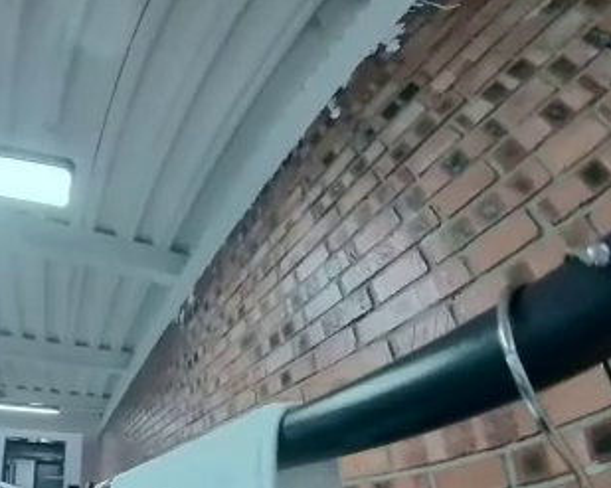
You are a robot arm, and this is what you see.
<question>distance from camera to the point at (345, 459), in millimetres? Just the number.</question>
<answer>491</answer>
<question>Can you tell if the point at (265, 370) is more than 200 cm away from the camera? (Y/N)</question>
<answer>N</answer>
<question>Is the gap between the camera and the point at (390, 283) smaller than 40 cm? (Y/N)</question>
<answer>N</answer>
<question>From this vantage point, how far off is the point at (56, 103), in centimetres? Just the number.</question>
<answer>102.1</answer>
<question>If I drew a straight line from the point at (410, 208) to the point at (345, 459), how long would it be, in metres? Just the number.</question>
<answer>0.505</answer>
